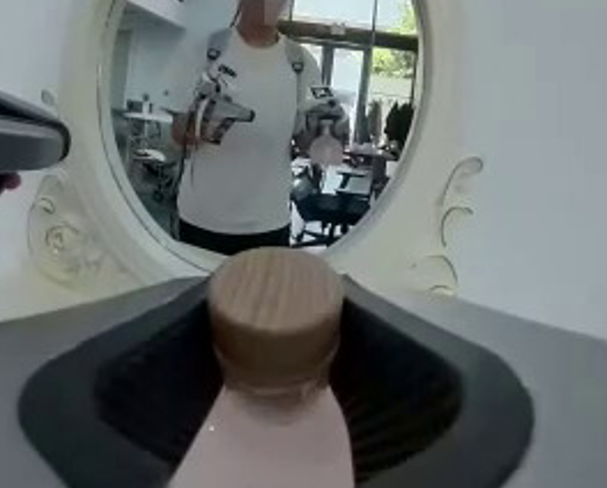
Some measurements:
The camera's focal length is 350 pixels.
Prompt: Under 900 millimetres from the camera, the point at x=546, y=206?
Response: Yes

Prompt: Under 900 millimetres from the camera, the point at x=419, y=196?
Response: Yes

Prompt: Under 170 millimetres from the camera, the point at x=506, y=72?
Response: No

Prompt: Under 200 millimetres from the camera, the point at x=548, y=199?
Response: No

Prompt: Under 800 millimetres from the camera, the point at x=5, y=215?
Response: Yes

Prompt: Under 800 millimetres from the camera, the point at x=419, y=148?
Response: Yes

